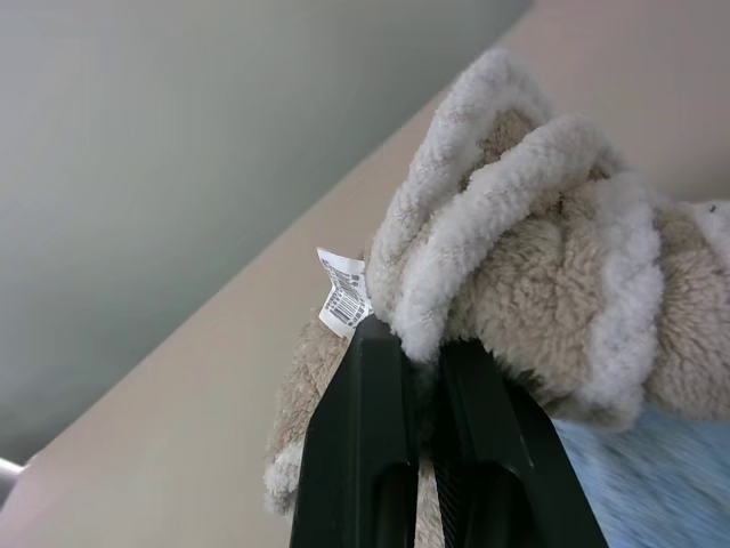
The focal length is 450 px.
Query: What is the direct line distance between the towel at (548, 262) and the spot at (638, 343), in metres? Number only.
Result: 0.017
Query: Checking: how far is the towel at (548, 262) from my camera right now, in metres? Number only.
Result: 0.072
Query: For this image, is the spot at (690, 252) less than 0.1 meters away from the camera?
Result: Yes.
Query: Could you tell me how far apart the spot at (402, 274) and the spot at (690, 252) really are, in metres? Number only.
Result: 0.049
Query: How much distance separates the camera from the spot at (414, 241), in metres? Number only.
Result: 0.076
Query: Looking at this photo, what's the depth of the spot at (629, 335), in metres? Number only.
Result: 0.066
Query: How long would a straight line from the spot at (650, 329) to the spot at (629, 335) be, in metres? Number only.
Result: 0.004
